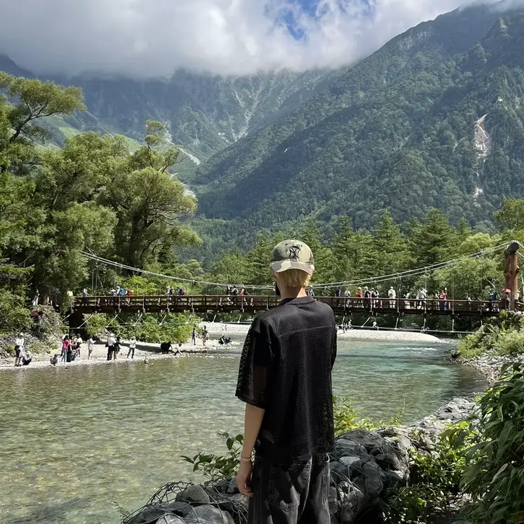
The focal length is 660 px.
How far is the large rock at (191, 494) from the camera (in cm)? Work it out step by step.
Endpoints: (176, 498), (210, 499)
Actual span ≈ 17.0 cm
Apparent span = √((210 − 176)² + (499 − 498)²) = 34 px
Depth = focal length × actual span ÷ apparent span = 660 × 17.0 ÷ 34 = 330.0 cm
